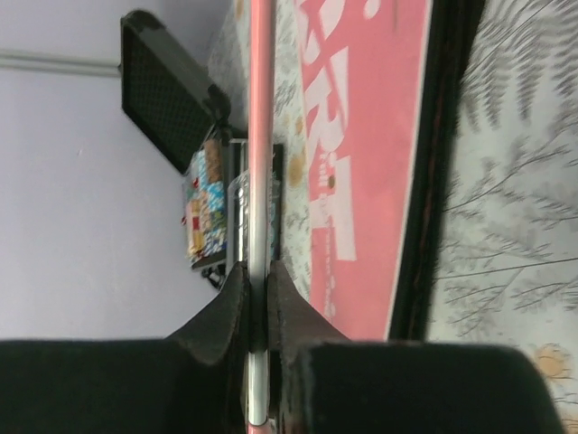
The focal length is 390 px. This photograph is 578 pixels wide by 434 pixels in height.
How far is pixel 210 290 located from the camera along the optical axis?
0.883m

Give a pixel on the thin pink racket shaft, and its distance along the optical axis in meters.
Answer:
(261, 136), 0.109 meters

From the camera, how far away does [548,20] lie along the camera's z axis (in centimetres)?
20.5

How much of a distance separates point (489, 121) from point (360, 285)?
143 mm

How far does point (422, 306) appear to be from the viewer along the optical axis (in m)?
0.282

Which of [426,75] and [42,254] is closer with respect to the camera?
[426,75]

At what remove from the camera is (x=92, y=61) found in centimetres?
84.2

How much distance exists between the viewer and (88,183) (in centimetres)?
81.1

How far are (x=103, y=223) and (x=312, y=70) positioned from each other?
0.618m

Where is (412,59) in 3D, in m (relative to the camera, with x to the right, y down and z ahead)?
(0.079, -0.102, 0.259)

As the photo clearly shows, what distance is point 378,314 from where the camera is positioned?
28.9cm

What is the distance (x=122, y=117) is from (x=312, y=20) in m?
0.637

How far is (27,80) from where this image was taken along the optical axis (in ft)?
2.601

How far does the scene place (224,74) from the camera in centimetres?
75.0

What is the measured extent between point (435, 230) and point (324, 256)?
0.123 m

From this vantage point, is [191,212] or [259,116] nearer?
[259,116]

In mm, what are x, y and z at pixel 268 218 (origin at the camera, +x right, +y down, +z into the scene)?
(-6, 0, 118)

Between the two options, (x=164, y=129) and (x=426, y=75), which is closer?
(x=426, y=75)
